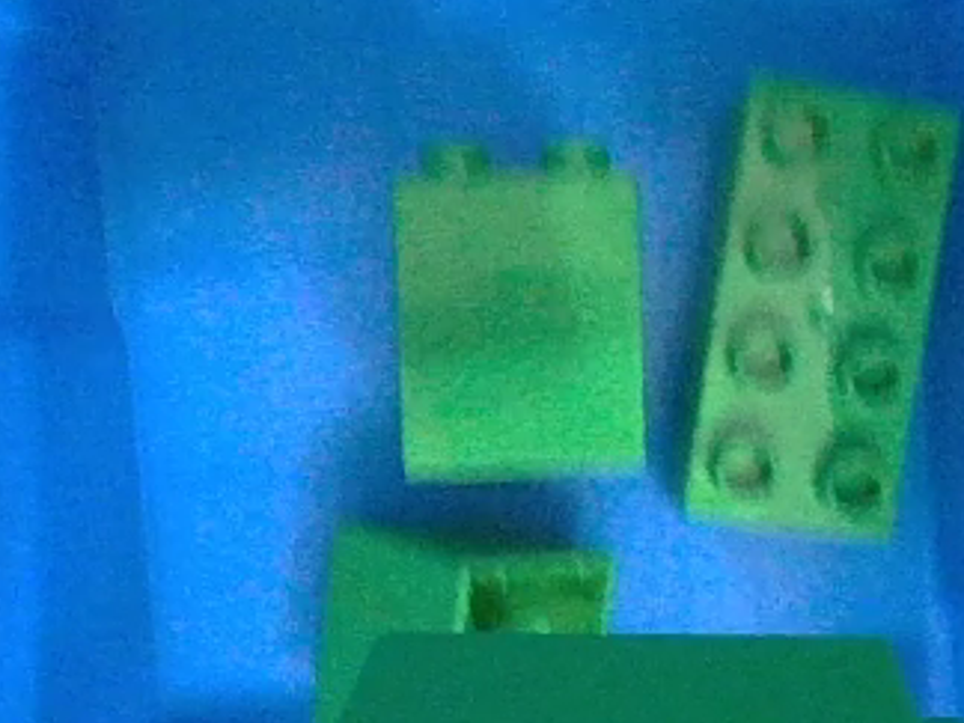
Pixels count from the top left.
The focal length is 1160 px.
> Whats the length of the green lego at (843, 174)
(in inches)
Approx. 2.5 inches.
> Camera distance of the green lego at (843, 174)? (in inches)
Approx. 6.5 inches.
> how wide would u say the green brick at (519, 299) is
(in inches)
Approx. 1.2 inches.
> From the camera, how far is the green brick at (519, 299)? (in inches)
Approx. 5.9 inches.
> Could a parallel gripper set to 2 inches close around the green lego at (843, 174)? Answer yes or no.
Yes.
